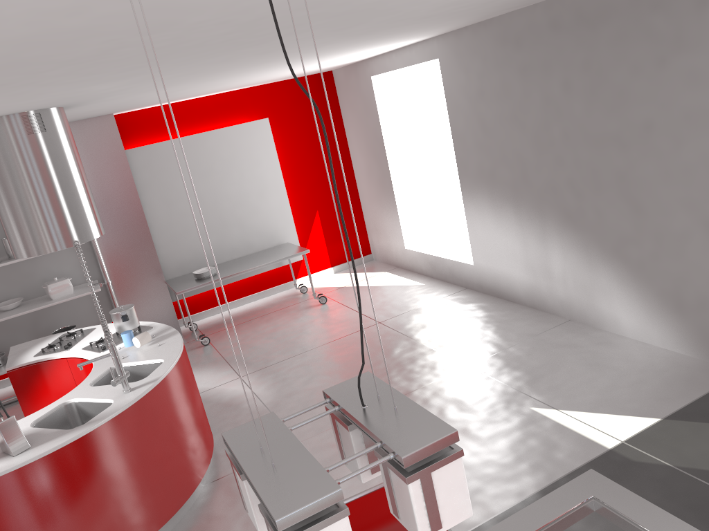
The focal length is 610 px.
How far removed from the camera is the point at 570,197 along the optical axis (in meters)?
4.89

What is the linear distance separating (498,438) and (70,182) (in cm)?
339

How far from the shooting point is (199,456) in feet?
13.2

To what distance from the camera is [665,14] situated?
147 inches

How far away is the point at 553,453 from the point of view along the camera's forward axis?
3625 millimetres

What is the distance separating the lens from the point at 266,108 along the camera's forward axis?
7.64m

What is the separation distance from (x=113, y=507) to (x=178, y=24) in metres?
2.57

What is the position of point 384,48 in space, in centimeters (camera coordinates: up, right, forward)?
(207, 29, 583)

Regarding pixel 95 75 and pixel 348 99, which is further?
pixel 348 99

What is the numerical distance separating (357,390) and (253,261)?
6.03m

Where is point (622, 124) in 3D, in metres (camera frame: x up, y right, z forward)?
(0.97, 1.85, 4.25)

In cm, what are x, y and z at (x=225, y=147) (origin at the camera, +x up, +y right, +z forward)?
(138, -151, 719)

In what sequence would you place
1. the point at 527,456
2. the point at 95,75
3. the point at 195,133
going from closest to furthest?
the point at 95,75
the point at 527,456
the point at 195,133

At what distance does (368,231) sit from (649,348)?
4.54 meters

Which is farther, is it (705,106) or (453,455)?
(705,106)

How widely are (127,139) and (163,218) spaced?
1.00 meters

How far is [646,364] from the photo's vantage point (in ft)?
14.3

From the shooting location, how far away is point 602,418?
3849mm

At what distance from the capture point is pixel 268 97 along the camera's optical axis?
7631mm

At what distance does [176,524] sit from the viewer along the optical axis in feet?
12.3

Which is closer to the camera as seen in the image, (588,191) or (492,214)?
(588,191)

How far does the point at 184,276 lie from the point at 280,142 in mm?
2091

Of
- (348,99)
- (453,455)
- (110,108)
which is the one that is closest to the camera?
(453,455)
